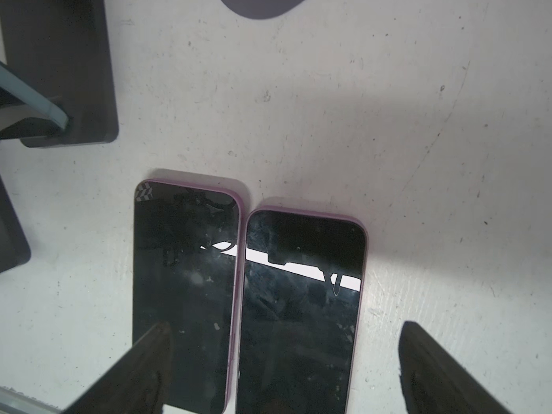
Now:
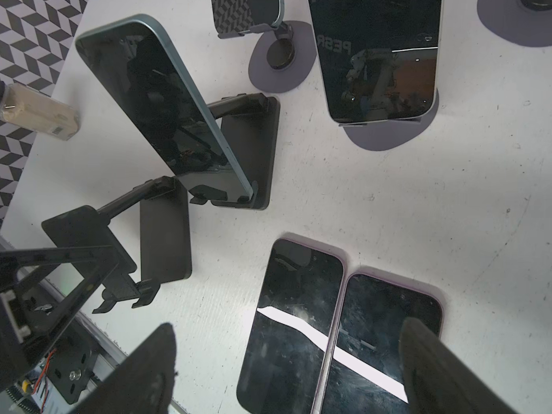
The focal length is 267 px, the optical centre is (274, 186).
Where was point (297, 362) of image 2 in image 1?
[200, 335]
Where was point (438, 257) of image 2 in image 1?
[357, 167]
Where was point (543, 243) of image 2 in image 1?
[481, 126]
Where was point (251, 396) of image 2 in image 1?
hidden
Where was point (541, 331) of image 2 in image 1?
[472, 234]
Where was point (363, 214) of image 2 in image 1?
[257, 124]
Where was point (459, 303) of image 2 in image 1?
[385, 220]
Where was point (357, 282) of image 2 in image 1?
[260, 220]
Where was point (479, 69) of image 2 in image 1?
out of view
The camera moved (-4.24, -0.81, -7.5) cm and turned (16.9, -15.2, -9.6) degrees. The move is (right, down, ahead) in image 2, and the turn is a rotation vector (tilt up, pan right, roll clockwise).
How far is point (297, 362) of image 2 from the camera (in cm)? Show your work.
In image 1: (200, 335)
Lens distortion: small, but non-square pixels can throw off triangulation
Estimated depth ≈ 22.4 cm
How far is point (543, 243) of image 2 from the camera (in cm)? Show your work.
In image 1: (481, 126)
Lens distortion: small
Without the rotation = (481, 126) rotated by (-16.9, 15.2, 9.6) degrees = (629, 253)
Disparity in x = 629 - 543 = 86 px
Pixels from centre = 629 - 274 = 355 px
Depth = (focal length × move right - pixels from centre × move ahead) / disparity = (267 × (-4.24) - 355 × (-7.5)) / 86 = (-1132.08 - (-2662.5)) / 86 = 1530.42 / 86 = 17.8 cm
